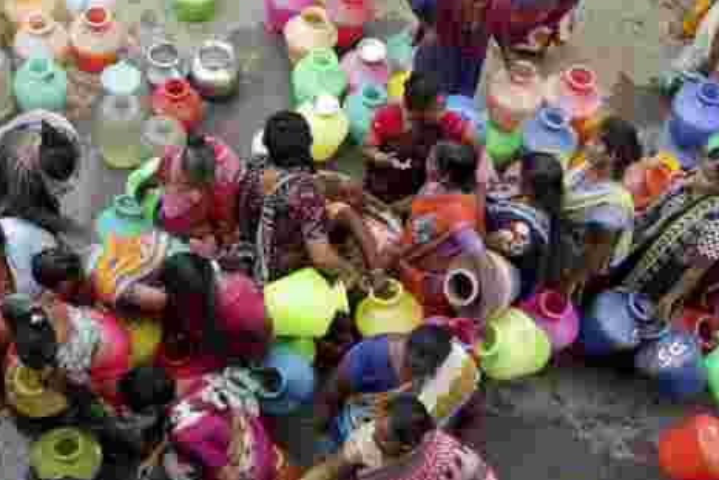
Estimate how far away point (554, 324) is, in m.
5.270
